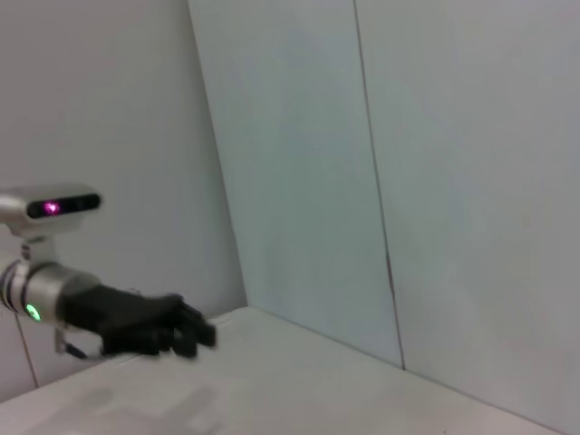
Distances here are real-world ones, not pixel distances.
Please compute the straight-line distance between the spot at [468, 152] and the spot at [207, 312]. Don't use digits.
sixty-three centimetres

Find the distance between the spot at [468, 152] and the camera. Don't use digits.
fifty-four centimetres

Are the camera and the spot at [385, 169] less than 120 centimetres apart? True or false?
true

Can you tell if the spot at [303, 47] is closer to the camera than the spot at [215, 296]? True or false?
true

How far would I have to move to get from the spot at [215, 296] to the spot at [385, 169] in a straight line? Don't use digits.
fifty-one centimetres

